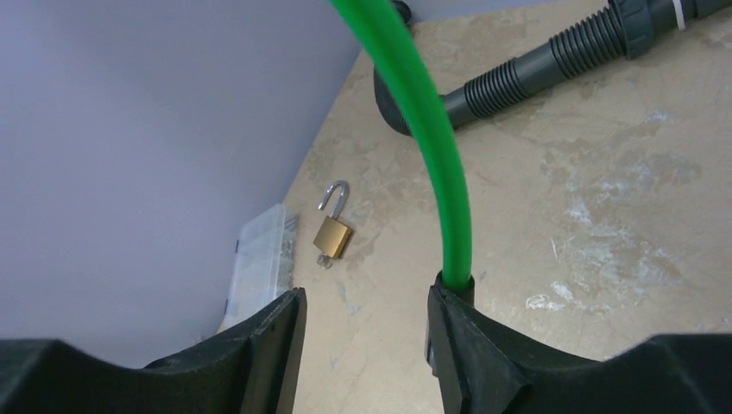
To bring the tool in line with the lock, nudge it left.
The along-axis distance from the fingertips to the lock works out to 31.2cm.
